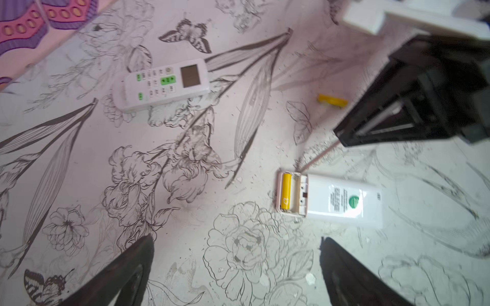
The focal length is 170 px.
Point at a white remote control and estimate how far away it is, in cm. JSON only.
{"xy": [155, 86], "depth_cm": 26.0}
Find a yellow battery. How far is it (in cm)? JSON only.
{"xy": [286, 176], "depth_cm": 23.1}
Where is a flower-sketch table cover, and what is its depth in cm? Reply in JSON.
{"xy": [108, 176], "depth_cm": 25.0}
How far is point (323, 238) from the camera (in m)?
0.224
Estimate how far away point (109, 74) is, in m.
0.288
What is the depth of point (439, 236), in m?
0.221
